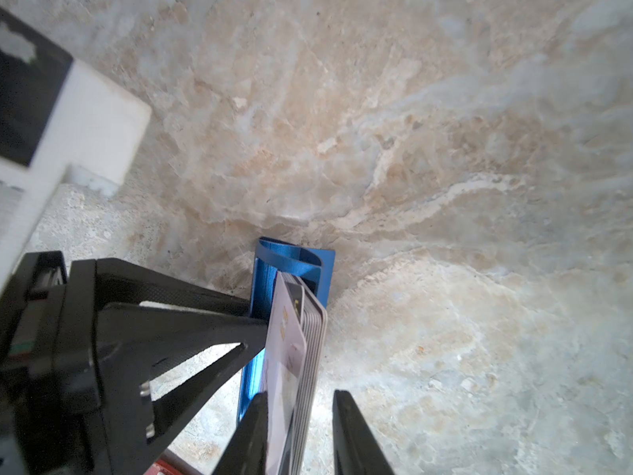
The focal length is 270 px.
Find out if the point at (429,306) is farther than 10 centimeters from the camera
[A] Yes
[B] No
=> A
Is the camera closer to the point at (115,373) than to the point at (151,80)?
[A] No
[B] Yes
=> B
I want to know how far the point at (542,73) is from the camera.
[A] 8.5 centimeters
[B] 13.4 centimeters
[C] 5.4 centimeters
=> B
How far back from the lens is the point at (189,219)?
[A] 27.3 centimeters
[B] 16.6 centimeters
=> B
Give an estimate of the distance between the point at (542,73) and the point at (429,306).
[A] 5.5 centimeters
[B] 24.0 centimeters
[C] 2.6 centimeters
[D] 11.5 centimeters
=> D
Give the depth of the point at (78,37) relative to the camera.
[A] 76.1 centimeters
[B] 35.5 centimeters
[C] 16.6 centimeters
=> C
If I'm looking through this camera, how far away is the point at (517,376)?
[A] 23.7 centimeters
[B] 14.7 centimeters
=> B
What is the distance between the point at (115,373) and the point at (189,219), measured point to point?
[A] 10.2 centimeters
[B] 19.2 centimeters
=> A
